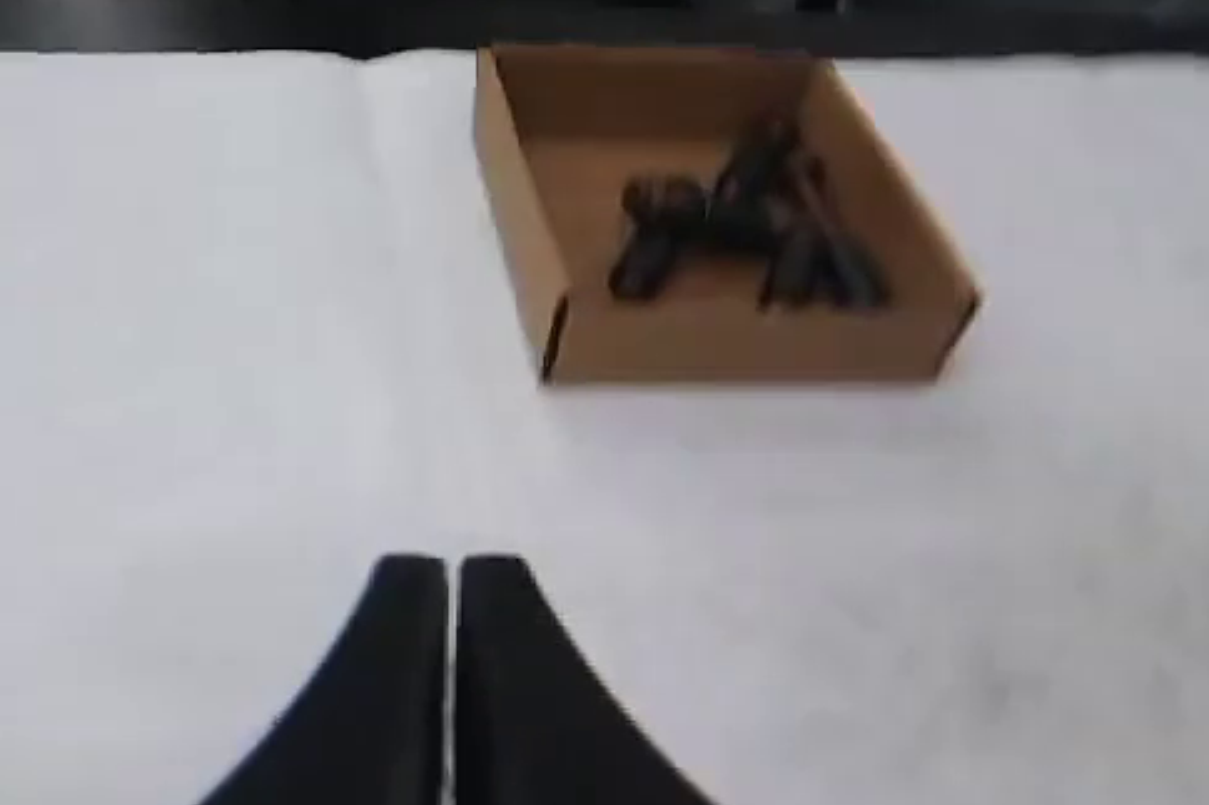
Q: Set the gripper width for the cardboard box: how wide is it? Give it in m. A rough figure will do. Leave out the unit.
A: 0.16
